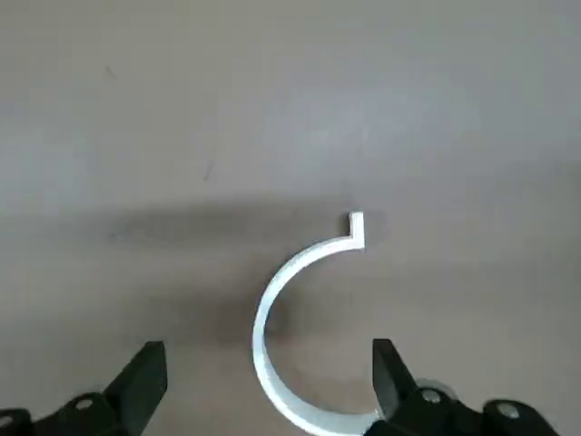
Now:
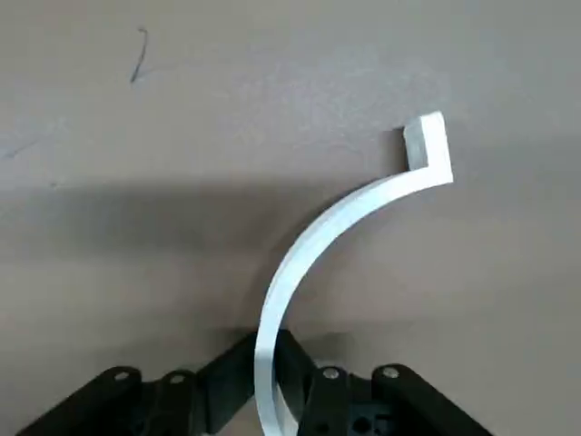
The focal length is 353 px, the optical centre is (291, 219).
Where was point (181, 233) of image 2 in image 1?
[218, 261]
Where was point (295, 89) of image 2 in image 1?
[283, 181]
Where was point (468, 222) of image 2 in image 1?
[384, 254]
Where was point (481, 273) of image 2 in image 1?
[393, 284]
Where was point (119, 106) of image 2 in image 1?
[185, 191]
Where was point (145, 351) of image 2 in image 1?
[197, 329]
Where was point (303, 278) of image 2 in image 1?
[289, 286]
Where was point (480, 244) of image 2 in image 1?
[392, 267]
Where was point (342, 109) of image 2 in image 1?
[310, 191]
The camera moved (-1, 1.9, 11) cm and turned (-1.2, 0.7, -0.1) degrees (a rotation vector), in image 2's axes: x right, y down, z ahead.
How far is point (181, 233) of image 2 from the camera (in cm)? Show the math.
Match in image 1: (218, 261)
Lens distortion: small
With the camera's turn undone = (218, 261) rotated by (1.2, -0.7, 0.1) degrees = (214, 253)
Parallax in x = 214 - 181 = 33 px
Pixels from centre = 214 - 291 = -77 px
Depth = (focal length * move right - pixels from centre * move ahead) / parallax = (353 * (-1) - (-77) * 11) / 33 = (-353 - (-847)) / 33 = 494 / 33 = 15.0 cm
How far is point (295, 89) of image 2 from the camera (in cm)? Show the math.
Match in image 1: (283, 181)
Lens distortion: small
With the camera's turn undone = (283, 181) rotated by (1.2, -0.7, 0.1) degrees = (279, 173)
Parallax in y = 173 - 89 = 84 px
Pixels from centre = 173 - 219 = -46 px
Depth = (focal length * move down - pixels from centre * move ahead) / parallax = (353 * 1.9 - (-46) * 11) / 84 = (670.7 - (-506)) / 84 = 1176.7 / 84 = 14.0 cm
